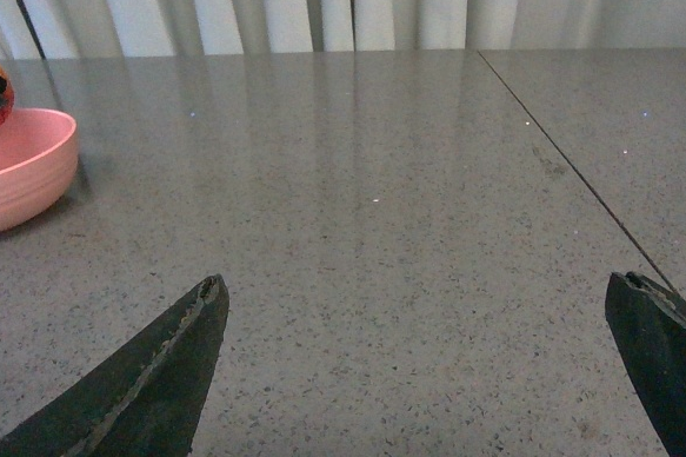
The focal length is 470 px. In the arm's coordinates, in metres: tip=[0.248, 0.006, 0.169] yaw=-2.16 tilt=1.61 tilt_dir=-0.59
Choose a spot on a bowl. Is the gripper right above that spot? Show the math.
Bowl: pixel (25, 169)
Spot straight below the gripper: below the picture
Offset right in the picture: about -0.225 m
Offset up in the picture: about 0.182 m
Picture right, in the arm's axes = (cos(yaw), sin(yaw)) = (cos(-2.16), sin(-2.16)) = (-0.556, -0.831)
Picture up, in the arm's axes = (-sin(yaw), cos(yaw)) = (0.831, -0.556)
Move = offset right * picture right + offset up * picture up = -0.225 * (-0.556, -0.831) + 0.182 * (0.831, -0.556) = (0.276, 0.086) m
Target = tip + move = (0.248, 0.006) + (0.276, 0.086) = (0.524, 0.092) m
Length of the move = sqrt(0.276^2 + 0.086^2) = 0.289 m
Lined up (within 0.02 m)? 0.289 >= 0.02, so no
